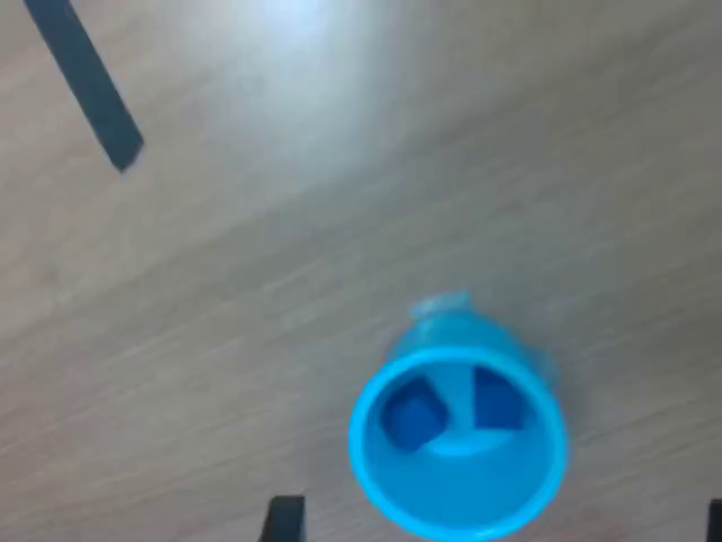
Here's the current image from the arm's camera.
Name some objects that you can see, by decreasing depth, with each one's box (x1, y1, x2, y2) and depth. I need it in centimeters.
blue cup: [349, 296, 569, 542], 39.1 cm
black tape strip: [25, 0, 143, 172], 36.4 cm
dark blue cube: [474, 368, 526, 430], 36.3 cm
dark blue cube: [381, 377, 449, 453], 35.9 cm

